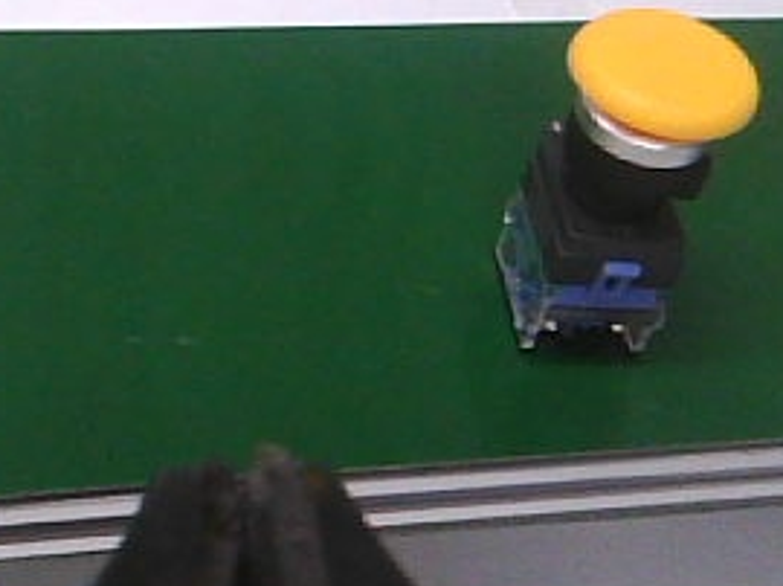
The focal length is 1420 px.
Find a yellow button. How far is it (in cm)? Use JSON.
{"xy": [653, 68], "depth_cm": 28.8}
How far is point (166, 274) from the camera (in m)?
0.336
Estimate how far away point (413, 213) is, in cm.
36.0
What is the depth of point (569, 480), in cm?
31.6
